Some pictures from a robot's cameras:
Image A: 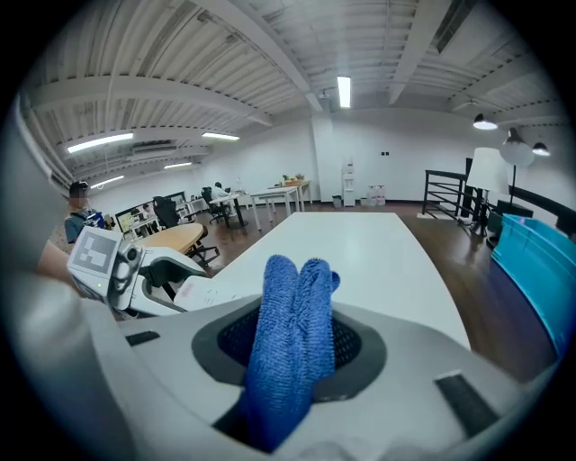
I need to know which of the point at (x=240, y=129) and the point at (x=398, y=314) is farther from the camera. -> point at (x=240, y=129)
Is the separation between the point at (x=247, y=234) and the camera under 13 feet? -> yes
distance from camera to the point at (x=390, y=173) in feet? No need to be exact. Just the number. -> 10
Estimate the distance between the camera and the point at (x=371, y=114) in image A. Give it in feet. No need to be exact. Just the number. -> 8
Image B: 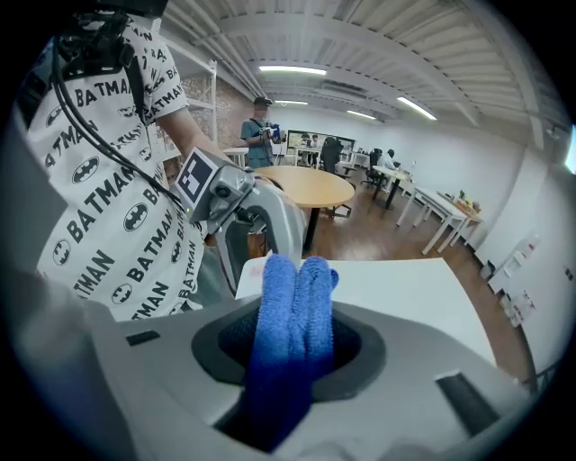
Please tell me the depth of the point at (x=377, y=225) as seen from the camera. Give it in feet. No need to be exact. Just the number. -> 6
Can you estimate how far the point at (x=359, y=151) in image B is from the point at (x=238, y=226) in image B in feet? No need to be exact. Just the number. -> 21
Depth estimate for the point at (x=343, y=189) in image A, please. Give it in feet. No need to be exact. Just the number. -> 11
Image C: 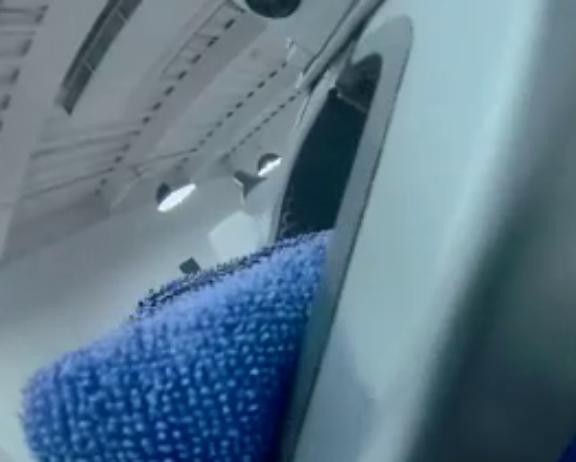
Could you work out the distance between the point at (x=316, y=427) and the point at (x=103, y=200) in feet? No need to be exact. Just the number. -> 15
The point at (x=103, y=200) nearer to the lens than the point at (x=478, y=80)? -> no
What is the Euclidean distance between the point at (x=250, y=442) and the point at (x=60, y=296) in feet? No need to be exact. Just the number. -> 12
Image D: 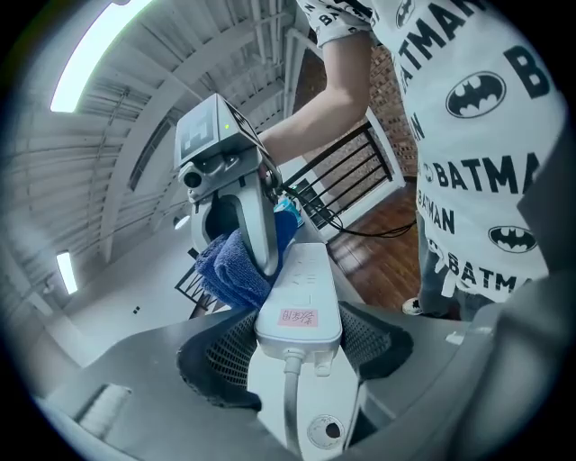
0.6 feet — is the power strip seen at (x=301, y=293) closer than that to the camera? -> yes
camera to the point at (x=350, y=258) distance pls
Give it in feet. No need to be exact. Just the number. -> 4
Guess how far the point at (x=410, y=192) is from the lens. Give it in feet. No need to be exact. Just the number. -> 4
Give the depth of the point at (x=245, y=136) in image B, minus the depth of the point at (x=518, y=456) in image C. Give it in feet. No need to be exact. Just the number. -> 4
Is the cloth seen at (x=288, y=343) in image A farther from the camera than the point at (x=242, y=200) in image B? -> no
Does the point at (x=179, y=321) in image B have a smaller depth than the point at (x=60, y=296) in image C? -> yes
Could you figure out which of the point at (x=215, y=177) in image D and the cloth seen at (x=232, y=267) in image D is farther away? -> point at (x=215, y=177) in image D
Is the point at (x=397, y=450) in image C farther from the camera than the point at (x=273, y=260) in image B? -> no
